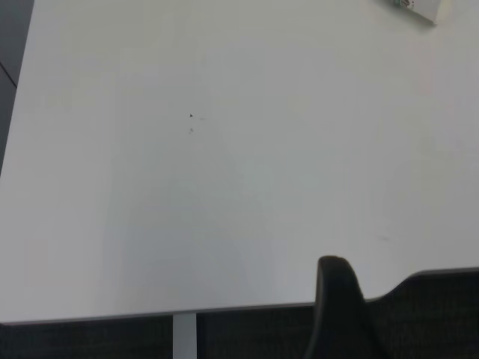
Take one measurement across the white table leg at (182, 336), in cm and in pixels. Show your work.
Real span ≈ 6.5 cm
Opposite edges: (173, 336), (196, 336)
Span in the image = 196 − 173 = 23 px
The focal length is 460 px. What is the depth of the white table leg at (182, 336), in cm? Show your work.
Depth = focal length × real span / span in the image = 460 × 6.5 / 23 = 130.0 cm
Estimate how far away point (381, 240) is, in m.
0.499
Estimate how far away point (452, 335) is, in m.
1.275
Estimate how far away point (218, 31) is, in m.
0.633
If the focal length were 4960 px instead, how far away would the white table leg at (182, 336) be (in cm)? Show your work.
Depth = focal length × real span / span in the image = 4960 × 6.5 / 23 = 1401.7 cm
